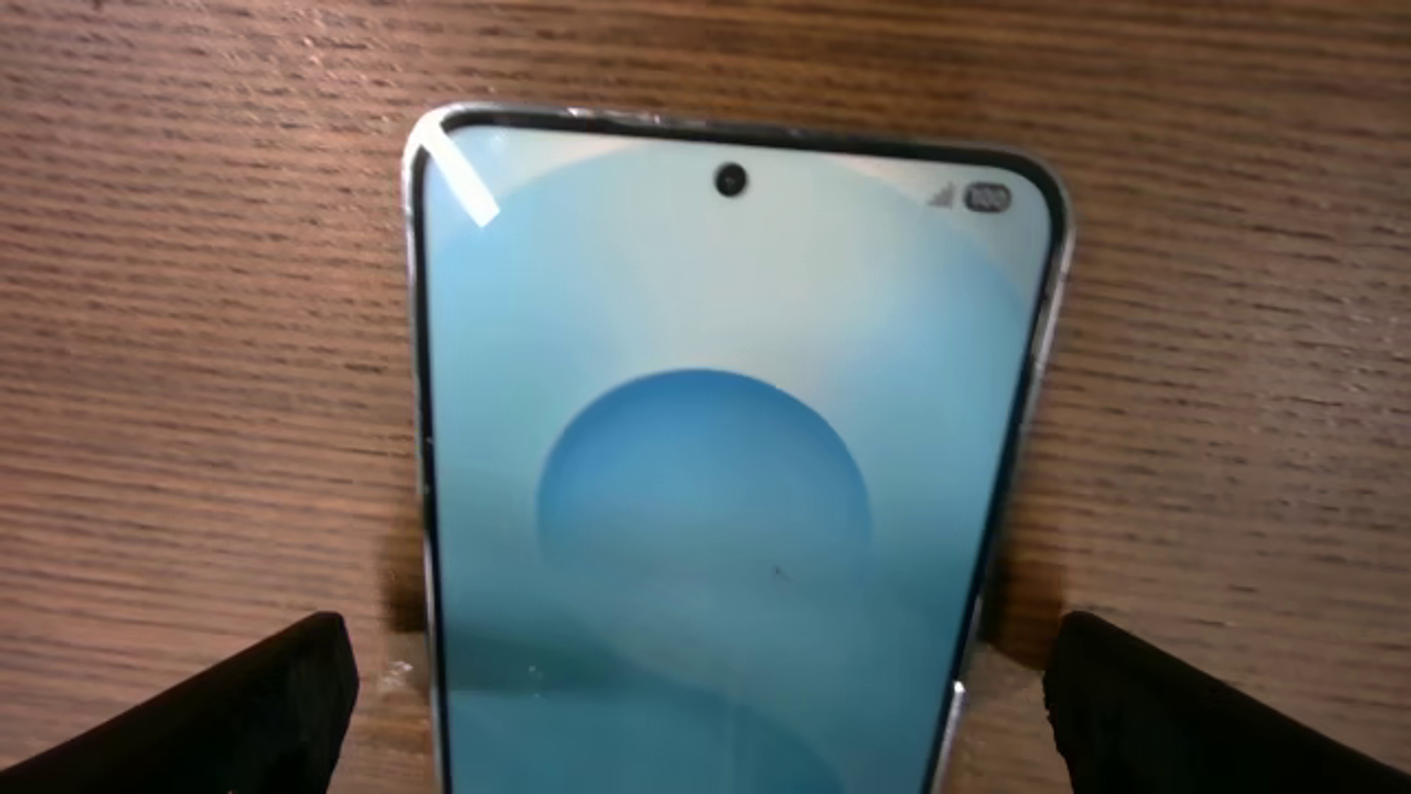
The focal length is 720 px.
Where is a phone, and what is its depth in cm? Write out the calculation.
Pixel: (733, 307)
Opposite edges: (419, 448), (1015, 448)
Size in pixels = 1015 − 419 = 596 px
Actual size ≈ 7.0 cm
Distance = focal length × actual size / size in pixels = 720 × 7.0 / 596 = 8.5 cm
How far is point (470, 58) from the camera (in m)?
0.080
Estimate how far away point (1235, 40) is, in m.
0.075
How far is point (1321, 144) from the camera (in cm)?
7.7
